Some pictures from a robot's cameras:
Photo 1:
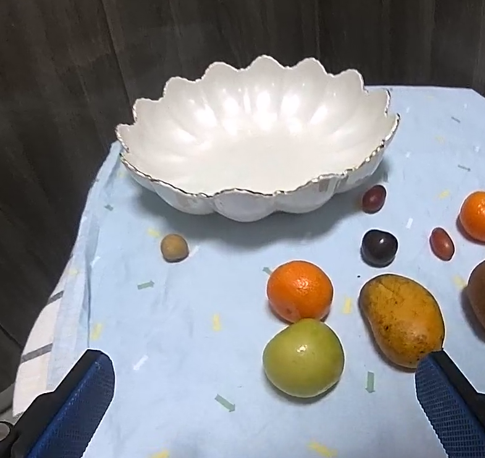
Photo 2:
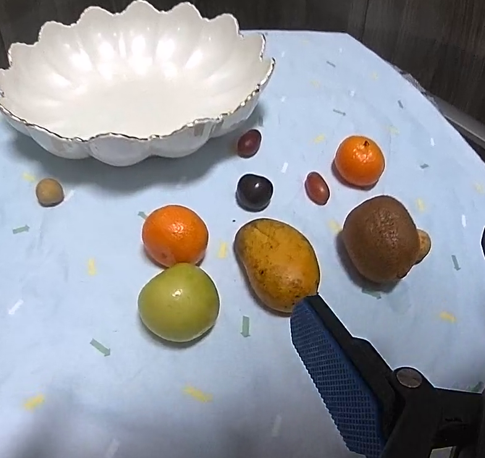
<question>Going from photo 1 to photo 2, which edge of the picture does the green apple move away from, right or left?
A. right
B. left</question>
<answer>A</answer>
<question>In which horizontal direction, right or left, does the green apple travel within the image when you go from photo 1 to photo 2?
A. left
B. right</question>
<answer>A</answer>
